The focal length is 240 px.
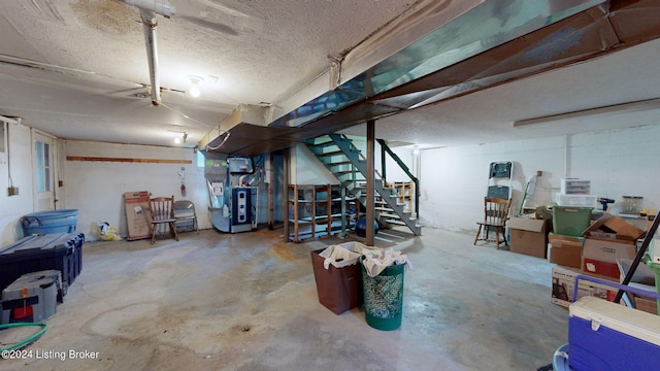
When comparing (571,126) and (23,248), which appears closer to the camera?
(23,248)

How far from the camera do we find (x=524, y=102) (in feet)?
8.99

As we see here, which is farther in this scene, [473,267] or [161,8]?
[473,267]

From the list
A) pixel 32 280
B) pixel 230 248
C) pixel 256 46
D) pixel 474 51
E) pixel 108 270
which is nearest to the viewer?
pixel 474 51

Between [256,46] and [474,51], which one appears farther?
[256,46]

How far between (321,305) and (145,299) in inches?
74.2

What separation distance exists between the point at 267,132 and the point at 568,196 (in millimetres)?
4656

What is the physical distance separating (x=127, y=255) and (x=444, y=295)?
4.93m

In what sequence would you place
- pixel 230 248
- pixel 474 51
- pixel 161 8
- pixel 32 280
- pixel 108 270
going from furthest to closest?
pixel 230 248 > pixel 108 270 > pixel 32 280 > pixel 474 51 > pixel 161 8

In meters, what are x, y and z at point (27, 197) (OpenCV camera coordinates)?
(-4.55, 0.18, 3.67)

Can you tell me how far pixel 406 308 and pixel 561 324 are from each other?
1.32 m

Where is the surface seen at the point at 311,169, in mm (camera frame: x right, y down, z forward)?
(-384, -340, 5203)

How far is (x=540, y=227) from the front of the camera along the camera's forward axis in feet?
13.2

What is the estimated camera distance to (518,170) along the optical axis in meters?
5.07

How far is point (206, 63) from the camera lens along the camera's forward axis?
1.82 m

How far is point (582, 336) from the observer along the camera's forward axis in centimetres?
101

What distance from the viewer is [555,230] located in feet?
12.5

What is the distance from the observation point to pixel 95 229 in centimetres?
513

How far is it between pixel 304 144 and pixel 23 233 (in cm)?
447

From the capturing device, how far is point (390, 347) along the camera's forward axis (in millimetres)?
1881

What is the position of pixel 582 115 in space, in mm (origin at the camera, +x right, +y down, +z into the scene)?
(3219, -889, 3119)

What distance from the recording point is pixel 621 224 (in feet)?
7.88

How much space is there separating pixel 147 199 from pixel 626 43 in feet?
23.3
